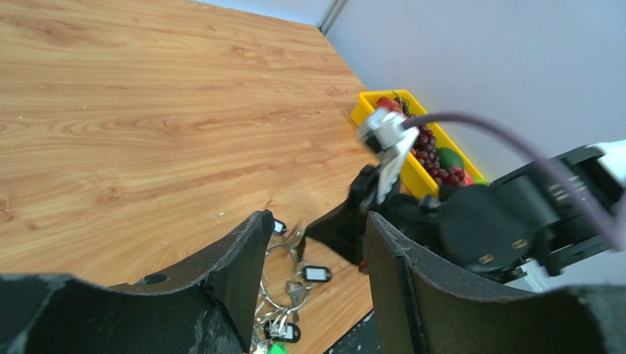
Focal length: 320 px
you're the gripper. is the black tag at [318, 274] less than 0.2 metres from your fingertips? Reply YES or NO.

NO.

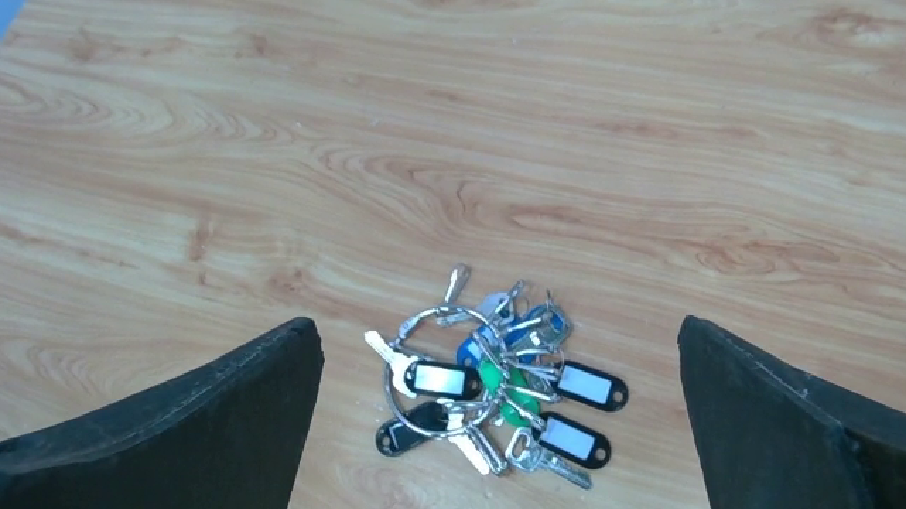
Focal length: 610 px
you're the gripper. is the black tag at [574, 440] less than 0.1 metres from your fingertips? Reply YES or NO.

NO.

